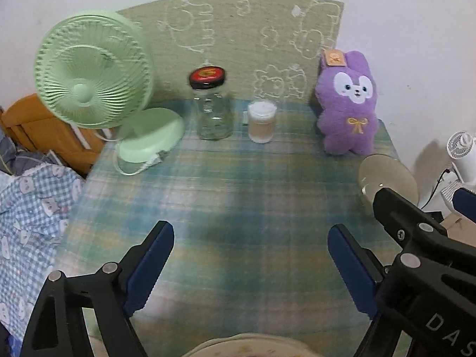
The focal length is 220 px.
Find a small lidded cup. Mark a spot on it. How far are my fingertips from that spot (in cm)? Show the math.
Where the fingertips would meet: pixel (249, 220), depth ≈ 13.1 cm
Small lidded cup: pixel (261, 122), depth ≈ 40.5 cm
Ahead = object depth − fingertip depth = 40.5 − 13.1 = 27.4 cm
Right of the fingertips ≈ 2.3 cm
Down from the fingertips ≈ -11.3 cm
Total distance = √(ahead² + right² + down²) = √(27.4² + 2.3² + (-11.3)²) = 29.7 cm
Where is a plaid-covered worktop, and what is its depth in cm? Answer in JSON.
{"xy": [233, 193], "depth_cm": 37.0}
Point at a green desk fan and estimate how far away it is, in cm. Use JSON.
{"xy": [95, 69], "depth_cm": 21.7}
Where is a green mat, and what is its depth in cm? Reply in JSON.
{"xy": [240, 37], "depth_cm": 40.3}
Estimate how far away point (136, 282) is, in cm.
6.8
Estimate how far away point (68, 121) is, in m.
0.282
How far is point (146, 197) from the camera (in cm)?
36.2
